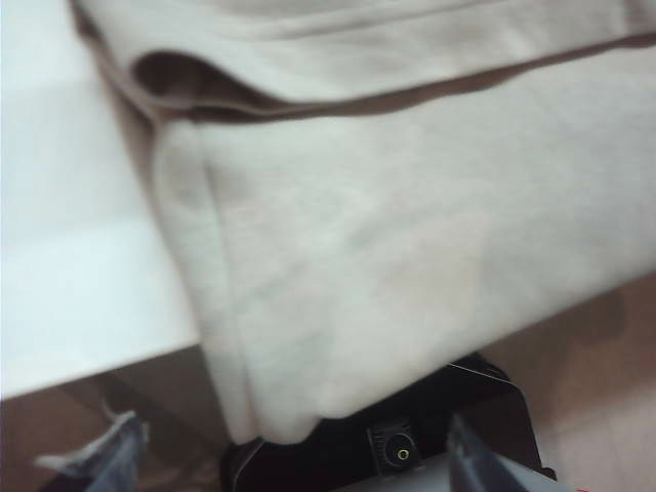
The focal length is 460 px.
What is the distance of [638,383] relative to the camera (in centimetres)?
101.7

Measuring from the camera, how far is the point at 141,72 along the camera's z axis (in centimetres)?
12.6

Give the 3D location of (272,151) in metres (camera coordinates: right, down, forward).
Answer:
(-0.019, -0.029, 0.140)

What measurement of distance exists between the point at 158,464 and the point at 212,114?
78.0 cm

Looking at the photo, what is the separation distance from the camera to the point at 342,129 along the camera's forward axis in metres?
0.145

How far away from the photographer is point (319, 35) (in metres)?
0.145

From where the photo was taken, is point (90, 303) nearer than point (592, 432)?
Yes

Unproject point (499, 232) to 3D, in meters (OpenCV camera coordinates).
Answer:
(0.053, -0.005, 0.152)

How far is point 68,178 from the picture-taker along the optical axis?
12.9 centimetres

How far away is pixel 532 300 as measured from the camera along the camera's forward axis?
0.501 ft

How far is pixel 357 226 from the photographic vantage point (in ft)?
0.470

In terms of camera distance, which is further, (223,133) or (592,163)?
(592,163)

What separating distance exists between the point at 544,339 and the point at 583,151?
3.045ft

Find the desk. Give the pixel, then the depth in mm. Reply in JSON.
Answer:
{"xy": [72, 256], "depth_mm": 128}

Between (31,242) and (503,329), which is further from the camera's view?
(503,329)

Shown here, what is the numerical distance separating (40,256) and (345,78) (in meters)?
0.102

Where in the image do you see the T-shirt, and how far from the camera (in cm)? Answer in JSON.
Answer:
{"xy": [391, 235], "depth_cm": 14.5}

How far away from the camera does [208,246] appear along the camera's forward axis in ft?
0.442
